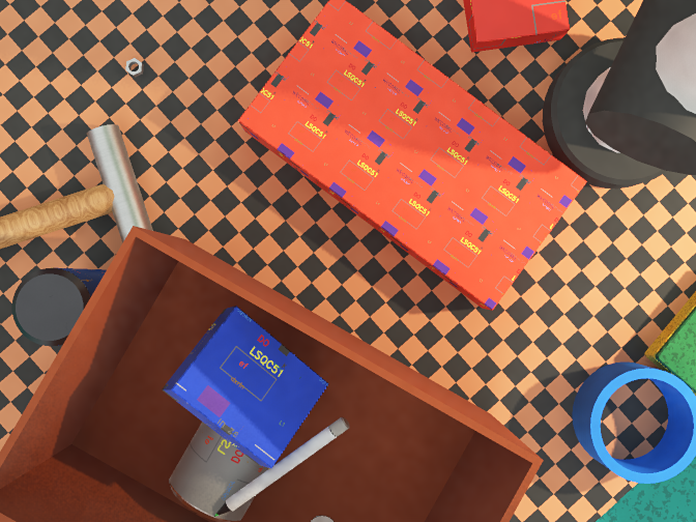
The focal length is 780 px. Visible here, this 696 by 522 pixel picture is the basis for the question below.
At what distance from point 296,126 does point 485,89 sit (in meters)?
0.172

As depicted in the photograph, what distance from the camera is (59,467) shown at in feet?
1.963

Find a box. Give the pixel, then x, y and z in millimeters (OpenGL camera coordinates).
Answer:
[247,386], at (-71, -89, -551)

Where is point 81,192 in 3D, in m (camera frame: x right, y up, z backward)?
(-0.218, 0.056, -0.643)

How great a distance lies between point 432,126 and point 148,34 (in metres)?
0.256

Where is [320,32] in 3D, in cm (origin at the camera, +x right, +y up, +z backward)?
(-2.2, 18.2, -62.2)

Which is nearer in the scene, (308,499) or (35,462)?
(35,462)

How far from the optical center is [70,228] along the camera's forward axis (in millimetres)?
662

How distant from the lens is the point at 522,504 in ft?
2.175

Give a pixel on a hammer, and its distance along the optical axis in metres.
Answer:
(46, 214), 0.637 metres

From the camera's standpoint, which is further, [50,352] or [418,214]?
[50,352]

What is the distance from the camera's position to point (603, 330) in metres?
0.667

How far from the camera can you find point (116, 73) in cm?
66.6

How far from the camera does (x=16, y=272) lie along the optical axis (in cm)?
66.1

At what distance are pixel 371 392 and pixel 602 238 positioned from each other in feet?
0.784

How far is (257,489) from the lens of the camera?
22.89 inches

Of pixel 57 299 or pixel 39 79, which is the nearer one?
pixel 57 299

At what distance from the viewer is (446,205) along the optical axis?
24.43 inches

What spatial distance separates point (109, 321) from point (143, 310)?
0.086 m
